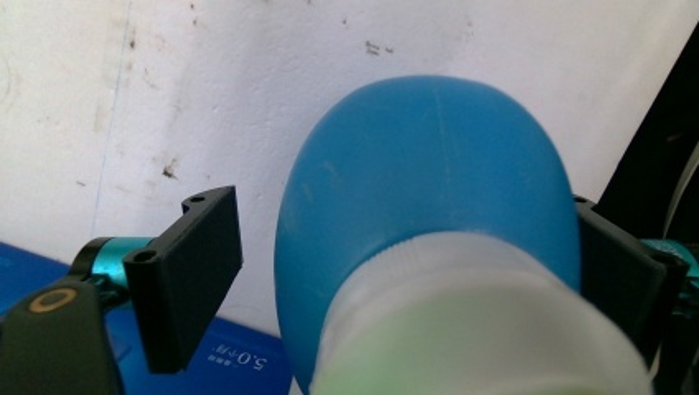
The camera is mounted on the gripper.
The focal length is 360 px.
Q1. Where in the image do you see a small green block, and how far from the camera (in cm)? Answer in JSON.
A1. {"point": null, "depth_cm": null}

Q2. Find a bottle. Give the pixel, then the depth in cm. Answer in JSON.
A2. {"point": [429, 183], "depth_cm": 7.1}

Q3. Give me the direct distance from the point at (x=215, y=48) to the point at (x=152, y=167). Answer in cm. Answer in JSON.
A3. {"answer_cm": 8.3}

